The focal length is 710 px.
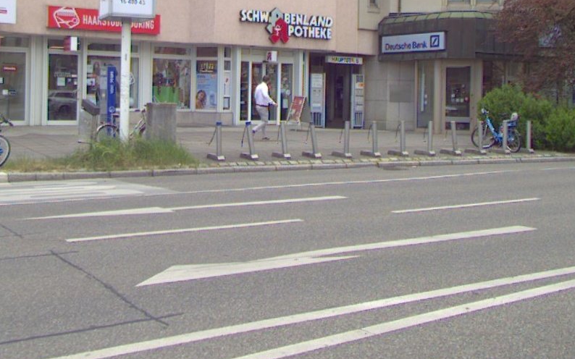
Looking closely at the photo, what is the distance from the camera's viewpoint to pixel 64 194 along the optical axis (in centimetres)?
991

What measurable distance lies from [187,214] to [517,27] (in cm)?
1676

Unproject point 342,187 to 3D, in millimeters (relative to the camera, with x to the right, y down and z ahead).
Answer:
(834, 100, 11597)

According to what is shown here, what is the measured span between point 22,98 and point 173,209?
46.4 feet

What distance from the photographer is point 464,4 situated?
25542mm

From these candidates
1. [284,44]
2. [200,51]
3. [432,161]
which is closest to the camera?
[432,161]

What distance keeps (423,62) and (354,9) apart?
10.9ft

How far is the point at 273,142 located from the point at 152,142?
4.59 m

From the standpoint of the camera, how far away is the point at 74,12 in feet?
67.7

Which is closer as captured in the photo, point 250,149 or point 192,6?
point 250,149

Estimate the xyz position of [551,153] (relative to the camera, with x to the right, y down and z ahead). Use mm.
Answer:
(6651, -693, 19349)

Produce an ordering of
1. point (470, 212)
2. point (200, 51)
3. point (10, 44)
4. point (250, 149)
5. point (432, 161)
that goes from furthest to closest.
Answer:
point (200, 51) > point (10, 44) > point (432, 161) > point (250, 149) > point (470, 212)

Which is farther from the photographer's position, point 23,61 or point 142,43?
point 142,43

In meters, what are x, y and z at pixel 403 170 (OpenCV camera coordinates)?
(2.21, -0.20, 14.45)

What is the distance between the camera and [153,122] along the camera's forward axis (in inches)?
587

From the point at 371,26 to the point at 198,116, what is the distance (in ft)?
28.1

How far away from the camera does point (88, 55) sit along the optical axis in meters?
22.1

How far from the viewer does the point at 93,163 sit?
1336 centimetres

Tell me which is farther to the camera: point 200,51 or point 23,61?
point 200,51

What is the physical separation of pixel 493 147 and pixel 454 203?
9749 millimetres

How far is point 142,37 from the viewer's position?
2312cm

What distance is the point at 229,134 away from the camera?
64.6ft

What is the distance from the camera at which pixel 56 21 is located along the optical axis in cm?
2032
